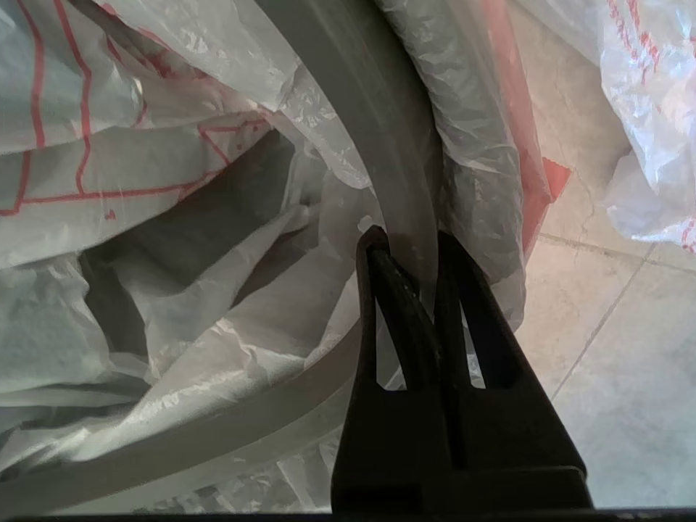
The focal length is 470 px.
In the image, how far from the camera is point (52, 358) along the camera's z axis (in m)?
0.20

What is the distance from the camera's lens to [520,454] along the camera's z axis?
7.2 centimetres

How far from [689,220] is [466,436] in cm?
25.2

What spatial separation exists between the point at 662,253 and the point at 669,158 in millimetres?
172

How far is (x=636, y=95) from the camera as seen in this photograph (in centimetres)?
23.4

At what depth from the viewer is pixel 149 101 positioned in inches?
7.86

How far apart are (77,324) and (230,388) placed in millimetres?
89

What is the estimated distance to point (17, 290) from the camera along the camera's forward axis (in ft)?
0.67

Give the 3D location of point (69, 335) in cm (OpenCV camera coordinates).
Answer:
(-11.8, 3.2, 20.7)

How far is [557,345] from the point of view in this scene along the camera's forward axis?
454mm

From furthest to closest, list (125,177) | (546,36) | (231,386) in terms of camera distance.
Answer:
1. (546,36)
2. (125,177)
3. (231,386)

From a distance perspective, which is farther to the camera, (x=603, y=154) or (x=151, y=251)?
(x=603, y=154)

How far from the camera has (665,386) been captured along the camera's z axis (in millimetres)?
462

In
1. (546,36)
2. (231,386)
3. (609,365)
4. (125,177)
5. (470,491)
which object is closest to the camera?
(470,491)

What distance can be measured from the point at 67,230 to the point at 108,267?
0.03 m

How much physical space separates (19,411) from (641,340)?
48.7cm

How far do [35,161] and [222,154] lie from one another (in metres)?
0.07

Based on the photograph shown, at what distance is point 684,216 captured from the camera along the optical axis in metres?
0.25

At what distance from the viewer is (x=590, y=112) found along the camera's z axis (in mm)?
324

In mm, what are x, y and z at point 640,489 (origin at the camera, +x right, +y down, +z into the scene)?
(385, 300, 569)

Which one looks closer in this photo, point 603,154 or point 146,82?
point 146,82

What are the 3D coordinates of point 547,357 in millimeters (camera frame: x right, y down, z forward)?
(209, 100, 465)

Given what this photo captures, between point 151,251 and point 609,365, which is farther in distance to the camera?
point 609,365
